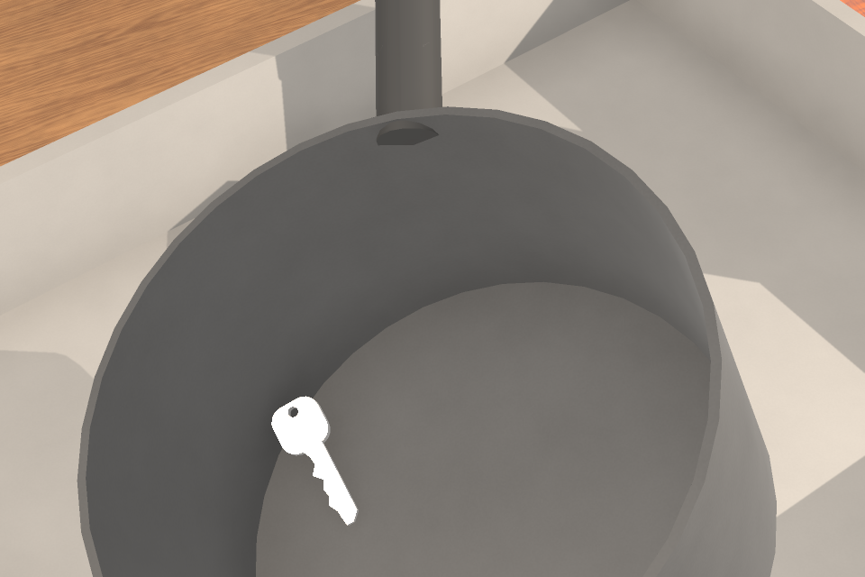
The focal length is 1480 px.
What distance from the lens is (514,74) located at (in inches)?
30.28

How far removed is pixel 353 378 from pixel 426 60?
5.57 inches

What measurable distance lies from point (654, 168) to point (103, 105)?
3.880 feet

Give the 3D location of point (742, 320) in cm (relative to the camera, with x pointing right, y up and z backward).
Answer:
(13.8, -1.4, -65.5)

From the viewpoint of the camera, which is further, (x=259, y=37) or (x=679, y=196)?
(x=259, y=37)

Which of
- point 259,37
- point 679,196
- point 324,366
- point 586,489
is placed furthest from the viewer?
point 259,37

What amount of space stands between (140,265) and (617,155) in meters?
0.237

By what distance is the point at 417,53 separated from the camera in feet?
1.579

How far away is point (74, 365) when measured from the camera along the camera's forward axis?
652mm

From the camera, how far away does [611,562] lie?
49.8 centimetres

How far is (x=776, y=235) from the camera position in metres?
0.688

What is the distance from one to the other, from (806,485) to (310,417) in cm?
20.5

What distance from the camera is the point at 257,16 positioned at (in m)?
1.878

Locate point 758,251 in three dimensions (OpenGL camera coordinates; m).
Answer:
(0.150, 0.017, -0.681)

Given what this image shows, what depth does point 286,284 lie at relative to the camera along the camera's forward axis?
0.527 meters

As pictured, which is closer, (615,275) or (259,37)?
(615,275)

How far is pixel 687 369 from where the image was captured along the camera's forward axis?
521 millimetres

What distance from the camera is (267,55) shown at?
67.5 centimetres

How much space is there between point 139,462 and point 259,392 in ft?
0.231

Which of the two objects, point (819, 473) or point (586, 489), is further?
point (819, 473)

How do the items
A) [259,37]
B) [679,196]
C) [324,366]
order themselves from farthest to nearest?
[259,37] > [679,196] > [324,366]

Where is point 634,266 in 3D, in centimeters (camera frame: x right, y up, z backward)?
(6.9, 0.8, -50.5)

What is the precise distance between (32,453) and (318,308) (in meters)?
0.160
